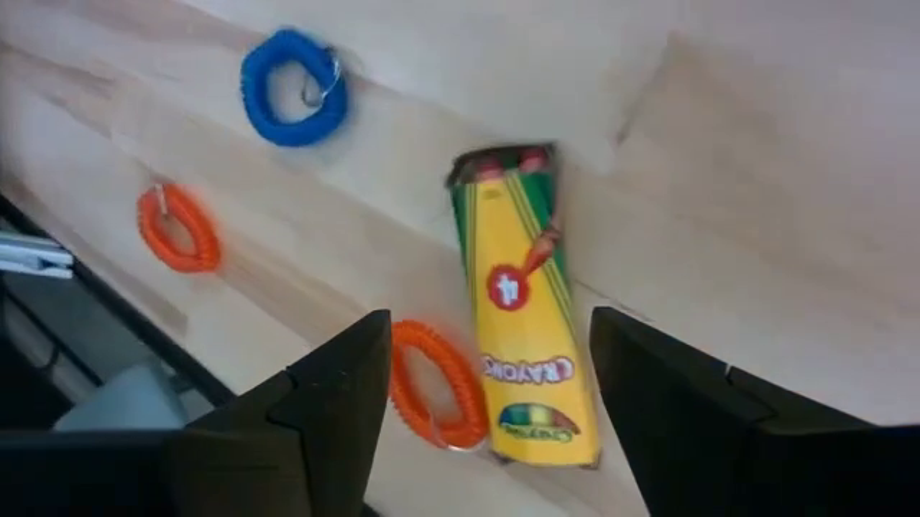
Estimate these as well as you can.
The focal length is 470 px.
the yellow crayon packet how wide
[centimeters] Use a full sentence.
From the image, the width of the yellow crayon packet is estimated at 3 centimetres.
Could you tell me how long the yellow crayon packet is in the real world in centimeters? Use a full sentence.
In the real world, the longest dimension of the yellow crayon packet is about 10 centimetres.
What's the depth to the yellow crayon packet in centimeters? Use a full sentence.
The yellow crayon packet has a depth from the camera of 15 centimetres.
